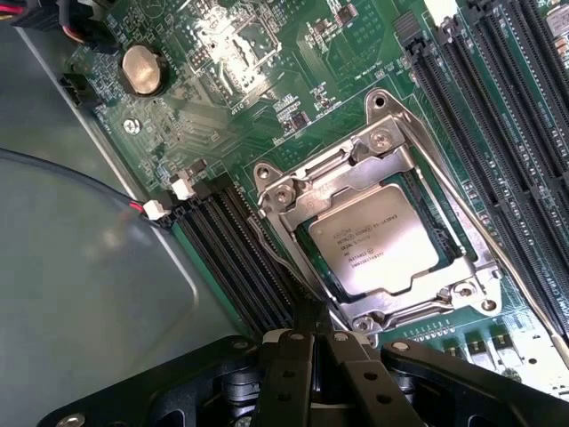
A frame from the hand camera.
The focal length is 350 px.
To get the motherboard socket onto the cpu, is the required image direction down or up?
(a) up (b) down

b

Which way does the cpu need to move, left or right, to be horizontally centred in the photo?
(a) right (b) left

b

The camera is staying still. Which way should the motherboard socket move so it's centred from side to side in the photo?
(a) right (b) left

b

Is the cpu over 0.02 m across?
(a) No (b) Yes

b

